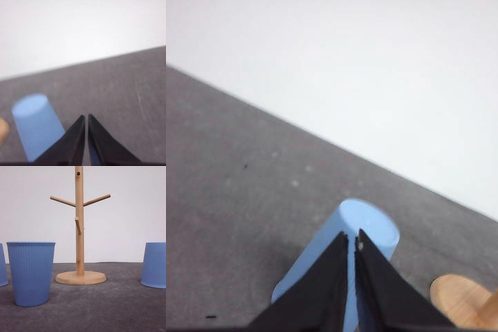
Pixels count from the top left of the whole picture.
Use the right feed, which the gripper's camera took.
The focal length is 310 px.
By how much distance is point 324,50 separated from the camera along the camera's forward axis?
0.671m

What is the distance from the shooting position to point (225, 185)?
0.410 m

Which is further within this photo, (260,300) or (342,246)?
(260,300)

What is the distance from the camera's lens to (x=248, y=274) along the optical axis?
30.3cm

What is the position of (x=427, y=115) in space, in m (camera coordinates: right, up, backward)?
(0.223, 0.118, -0.726)

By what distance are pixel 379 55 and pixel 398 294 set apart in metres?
0.659

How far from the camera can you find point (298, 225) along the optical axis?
0.405 meters

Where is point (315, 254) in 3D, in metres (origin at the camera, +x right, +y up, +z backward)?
(-0.013, -0.071, -0.255)

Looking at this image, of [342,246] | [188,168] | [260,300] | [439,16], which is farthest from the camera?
[439,16]

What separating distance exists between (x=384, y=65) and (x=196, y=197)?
0.485m

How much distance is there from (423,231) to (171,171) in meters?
0.413

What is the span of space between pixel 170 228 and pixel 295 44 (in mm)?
482

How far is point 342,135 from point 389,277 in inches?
26.22

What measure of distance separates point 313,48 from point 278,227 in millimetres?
431

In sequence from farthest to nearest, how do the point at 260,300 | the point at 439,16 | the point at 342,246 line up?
the point at 439,16 > the point at 260,300 > the point at 342,246

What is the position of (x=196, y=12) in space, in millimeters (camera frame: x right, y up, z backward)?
(-269, 306, -648)

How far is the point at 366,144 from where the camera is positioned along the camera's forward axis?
755 mm

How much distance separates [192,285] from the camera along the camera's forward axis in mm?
268

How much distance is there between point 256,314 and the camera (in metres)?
0.271

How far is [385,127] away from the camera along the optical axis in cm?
73.9

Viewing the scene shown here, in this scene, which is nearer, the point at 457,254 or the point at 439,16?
the point at 457,254

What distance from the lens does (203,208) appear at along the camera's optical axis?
35.5 cm

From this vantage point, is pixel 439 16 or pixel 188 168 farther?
pixel 439 16
